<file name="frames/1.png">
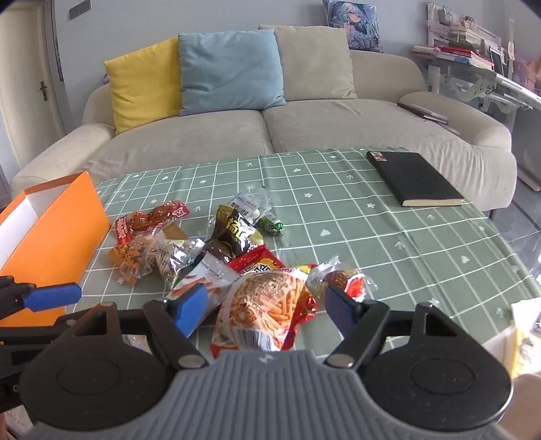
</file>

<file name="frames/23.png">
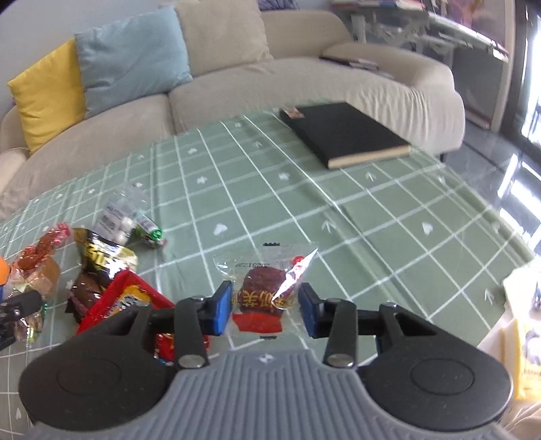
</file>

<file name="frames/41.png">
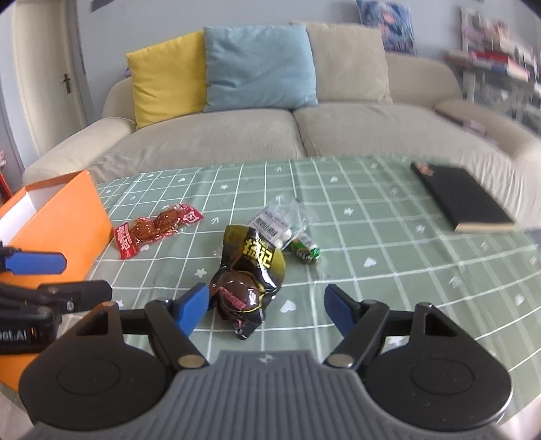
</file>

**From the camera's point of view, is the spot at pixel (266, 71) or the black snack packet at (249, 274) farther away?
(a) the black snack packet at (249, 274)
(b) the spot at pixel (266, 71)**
b

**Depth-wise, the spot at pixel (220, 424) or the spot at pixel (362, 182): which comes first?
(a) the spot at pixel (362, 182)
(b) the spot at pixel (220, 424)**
b

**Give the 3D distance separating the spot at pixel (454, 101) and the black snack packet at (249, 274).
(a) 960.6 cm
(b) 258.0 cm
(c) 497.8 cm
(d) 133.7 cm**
d

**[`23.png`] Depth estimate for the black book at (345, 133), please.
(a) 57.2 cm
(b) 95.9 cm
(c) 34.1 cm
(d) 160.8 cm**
c

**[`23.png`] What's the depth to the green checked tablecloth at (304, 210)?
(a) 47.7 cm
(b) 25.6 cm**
b

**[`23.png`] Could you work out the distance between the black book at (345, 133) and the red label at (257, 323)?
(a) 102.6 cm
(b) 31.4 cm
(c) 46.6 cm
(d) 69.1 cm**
b

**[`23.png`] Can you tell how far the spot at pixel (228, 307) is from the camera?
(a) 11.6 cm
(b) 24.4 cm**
a

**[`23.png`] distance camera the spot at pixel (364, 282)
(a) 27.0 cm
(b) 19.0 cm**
b

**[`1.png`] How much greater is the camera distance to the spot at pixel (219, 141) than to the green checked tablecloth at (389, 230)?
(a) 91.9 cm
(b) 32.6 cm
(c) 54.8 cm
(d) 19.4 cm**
b

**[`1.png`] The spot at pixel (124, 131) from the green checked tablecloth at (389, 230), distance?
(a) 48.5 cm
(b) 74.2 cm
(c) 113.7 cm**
c

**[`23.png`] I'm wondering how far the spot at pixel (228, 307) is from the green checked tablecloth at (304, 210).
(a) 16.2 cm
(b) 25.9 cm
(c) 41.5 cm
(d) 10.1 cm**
a

